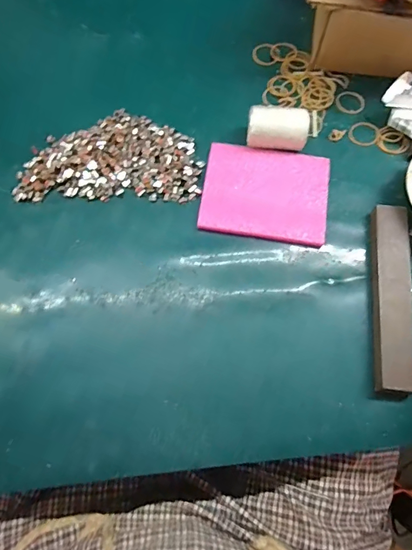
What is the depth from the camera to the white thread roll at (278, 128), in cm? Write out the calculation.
Edges: (247, 127), (310, 127)
Physical size parallel to the image plane ~ 7.2 cm
Size in the image = 310 - 247 = 63 px
Focal length ~ 390 px
Distance from the camera = focal length * physical size / size in the image = 390 * 7.2 / 63 = 44.6 cm
